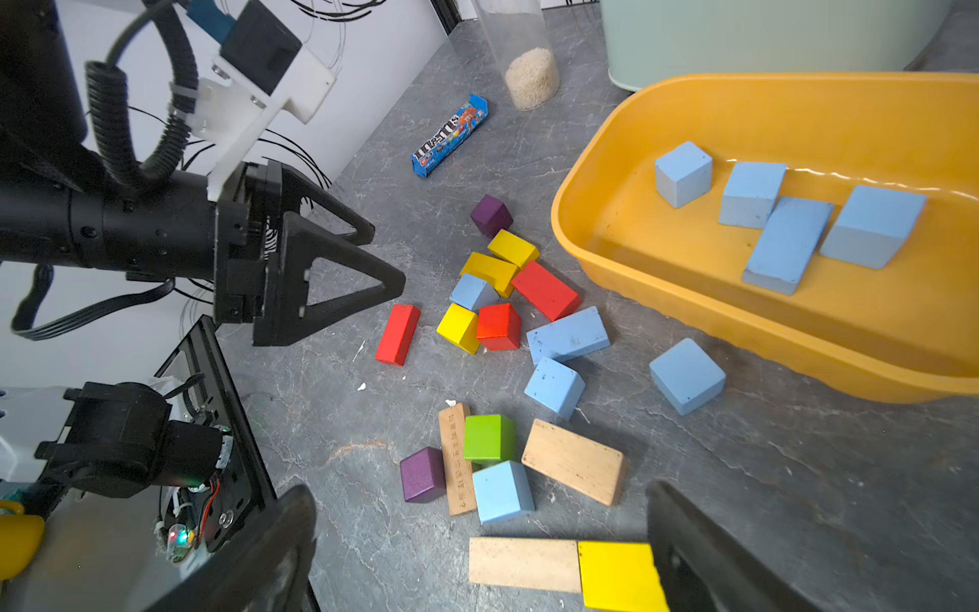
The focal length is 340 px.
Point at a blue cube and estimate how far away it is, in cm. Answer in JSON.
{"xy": [688, 377], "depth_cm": 20.6}
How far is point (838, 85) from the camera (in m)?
0.207
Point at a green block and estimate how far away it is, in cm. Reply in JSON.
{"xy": [491, 430], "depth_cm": 25.0}
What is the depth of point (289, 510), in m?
0.083
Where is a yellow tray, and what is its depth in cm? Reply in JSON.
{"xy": [878, 332], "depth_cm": 19.5}
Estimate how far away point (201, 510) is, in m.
0.376
